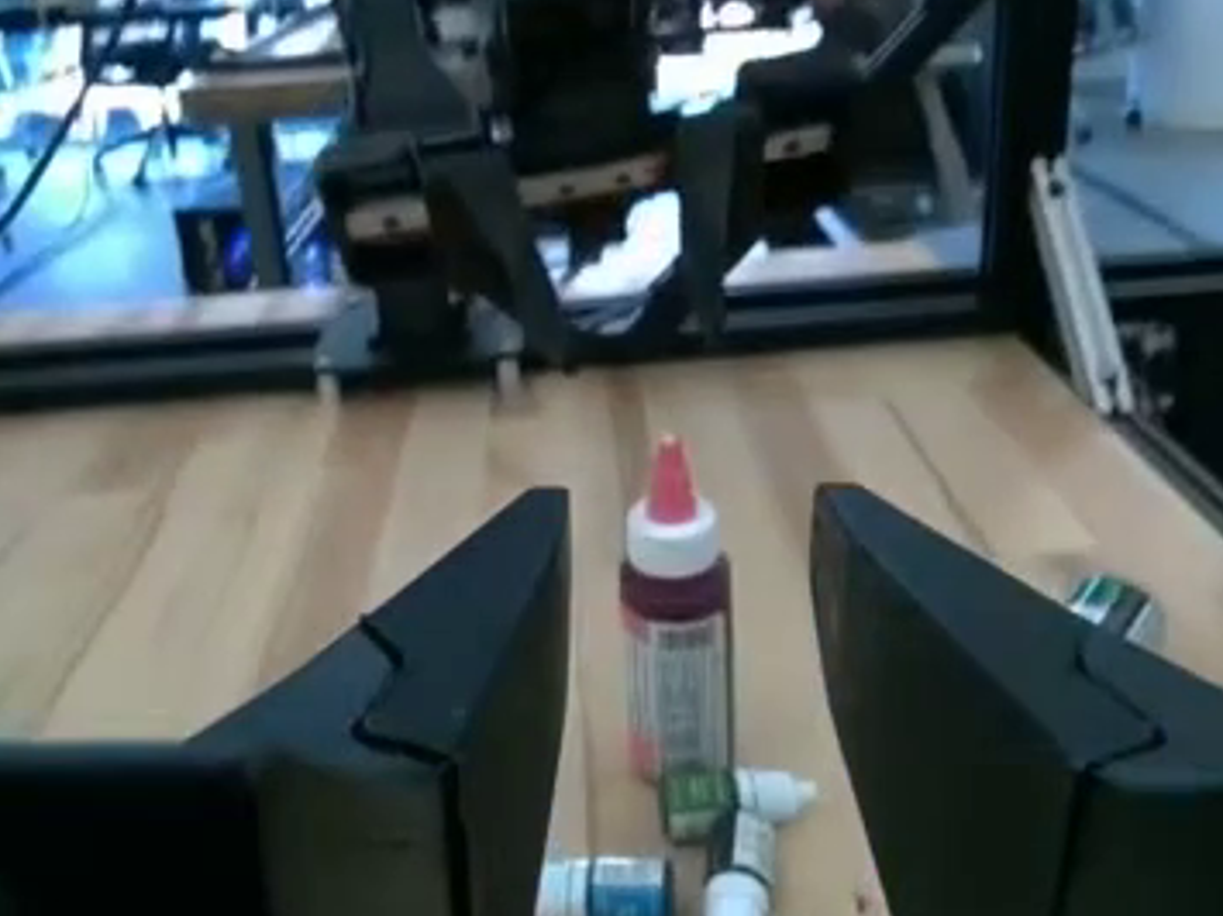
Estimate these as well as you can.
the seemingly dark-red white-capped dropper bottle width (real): 3 centimetres
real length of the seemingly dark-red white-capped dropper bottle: 10 centimetres
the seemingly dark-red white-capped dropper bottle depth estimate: 33 centimetres
